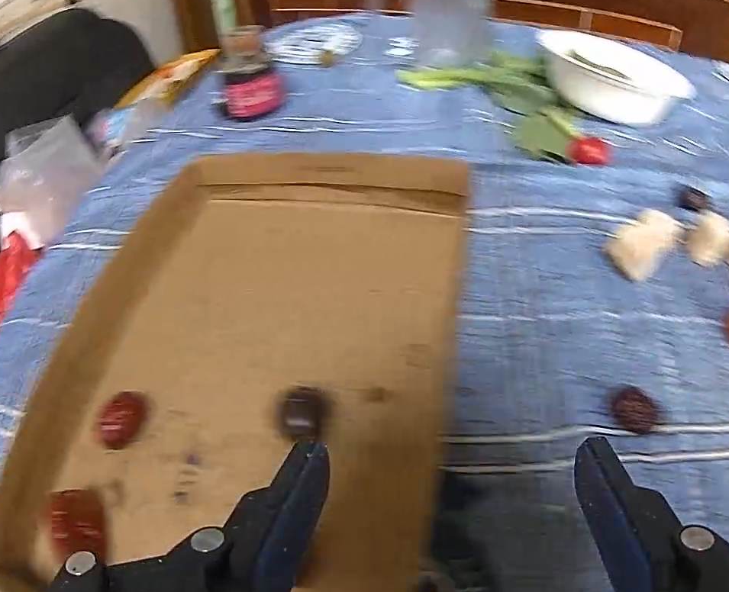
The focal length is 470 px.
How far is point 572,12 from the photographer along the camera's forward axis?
768 millimetres

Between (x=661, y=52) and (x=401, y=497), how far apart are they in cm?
65.5

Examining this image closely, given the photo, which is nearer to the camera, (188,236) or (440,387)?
(440,387)

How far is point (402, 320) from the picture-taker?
9.71 inches

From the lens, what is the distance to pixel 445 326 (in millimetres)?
240

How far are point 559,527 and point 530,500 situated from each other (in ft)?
0.058

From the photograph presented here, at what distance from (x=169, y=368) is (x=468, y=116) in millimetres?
306

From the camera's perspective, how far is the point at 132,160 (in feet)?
1.298

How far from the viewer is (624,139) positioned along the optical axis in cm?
34.9

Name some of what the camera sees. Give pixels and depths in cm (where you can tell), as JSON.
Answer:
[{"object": "white bowl", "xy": [616, 75]}, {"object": "blue checked tabletop", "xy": [608, 326], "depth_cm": 22.7}, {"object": "cardboard tray", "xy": [333, 174], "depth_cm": 30.1}]

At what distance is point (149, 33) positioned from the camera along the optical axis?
123.3cm

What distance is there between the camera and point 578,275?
25.3 centimetres

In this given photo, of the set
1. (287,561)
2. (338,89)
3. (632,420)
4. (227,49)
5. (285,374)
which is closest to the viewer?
(287,561)

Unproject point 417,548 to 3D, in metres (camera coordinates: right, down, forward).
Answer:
(0.018, 0.102, 0.170)

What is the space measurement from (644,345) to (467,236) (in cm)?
12.6

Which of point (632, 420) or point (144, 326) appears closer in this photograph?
point (632, 420)

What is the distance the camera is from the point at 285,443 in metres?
0.207

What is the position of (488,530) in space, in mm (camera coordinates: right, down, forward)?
(48, 97, 171)
